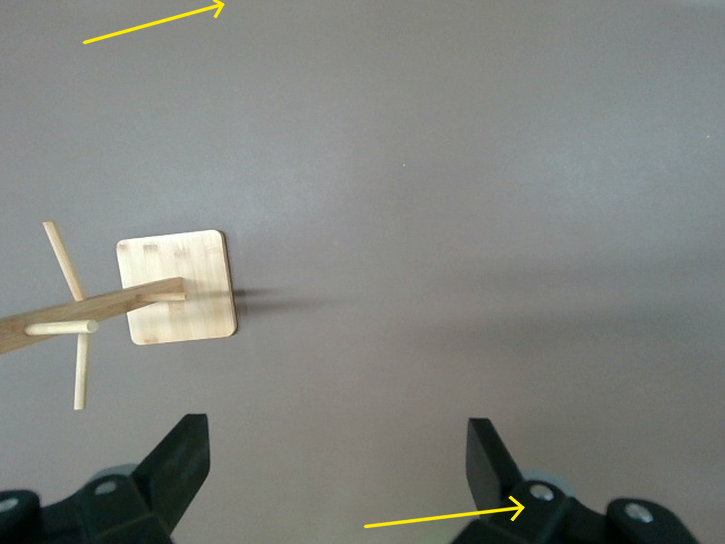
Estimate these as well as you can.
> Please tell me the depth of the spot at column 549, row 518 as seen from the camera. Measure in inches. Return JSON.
{"result_in": 3.8}
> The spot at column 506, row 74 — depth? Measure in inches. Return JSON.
{"result_in": 24.2}
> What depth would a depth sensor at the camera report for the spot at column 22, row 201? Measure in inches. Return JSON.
{"result_in": 25.4}
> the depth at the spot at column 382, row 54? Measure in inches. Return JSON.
{"result_in": 24.2}
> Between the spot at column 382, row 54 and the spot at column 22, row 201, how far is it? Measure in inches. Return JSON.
{"result_in": 22.5}
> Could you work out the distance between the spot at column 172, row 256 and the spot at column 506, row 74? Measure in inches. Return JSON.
{"result_in": 21.5}
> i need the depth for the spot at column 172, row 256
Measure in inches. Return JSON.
{"result_in": 25.3}
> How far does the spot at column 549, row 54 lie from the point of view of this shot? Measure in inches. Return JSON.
{"result_in": 24.1}
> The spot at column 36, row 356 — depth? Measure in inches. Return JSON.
{"result_in": 26.4}
